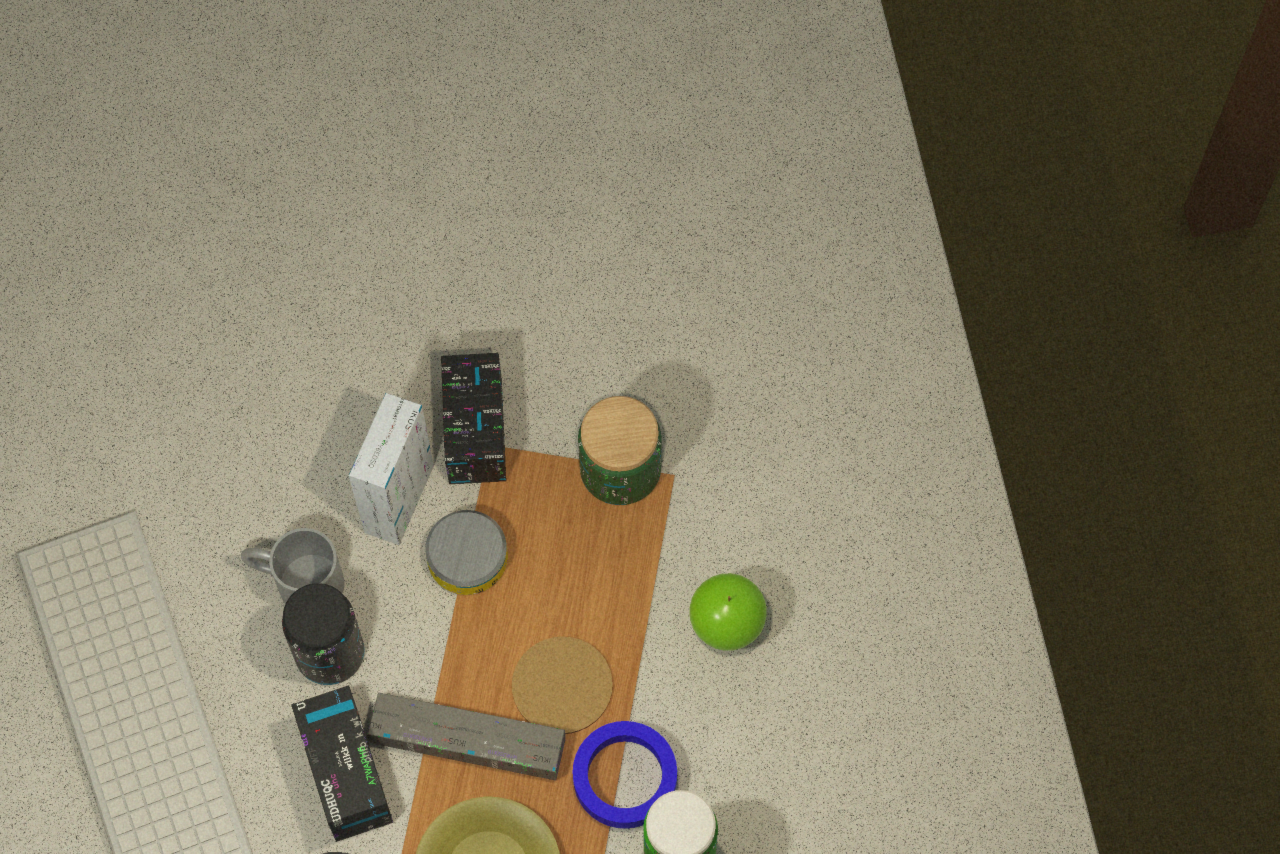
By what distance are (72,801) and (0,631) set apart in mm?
203

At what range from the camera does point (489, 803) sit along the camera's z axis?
2.71 metres

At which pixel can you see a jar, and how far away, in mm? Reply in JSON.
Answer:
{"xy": [323, 634], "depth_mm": 2662}

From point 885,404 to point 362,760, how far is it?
0.69 meters

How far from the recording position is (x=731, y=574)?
108.54 inches

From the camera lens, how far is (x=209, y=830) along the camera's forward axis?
269.7cm

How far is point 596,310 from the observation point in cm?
293.7

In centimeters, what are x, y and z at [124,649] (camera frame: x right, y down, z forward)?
(-53.3, 23.0, 277.0)

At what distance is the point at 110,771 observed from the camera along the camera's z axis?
2.72 m

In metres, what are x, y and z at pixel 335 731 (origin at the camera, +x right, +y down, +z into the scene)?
(-0.304, 0.304, 2.675)

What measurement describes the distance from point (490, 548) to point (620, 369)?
0.856 ft

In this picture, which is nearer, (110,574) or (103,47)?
(110,574)

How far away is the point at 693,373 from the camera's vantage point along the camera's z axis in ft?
9.54

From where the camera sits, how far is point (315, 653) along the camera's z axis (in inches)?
105.27

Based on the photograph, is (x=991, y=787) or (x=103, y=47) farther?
(x=103, y=47)

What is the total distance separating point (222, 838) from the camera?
2694 mm

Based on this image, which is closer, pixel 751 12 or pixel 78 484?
pixel 78 484

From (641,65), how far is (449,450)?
54.6 centimetres
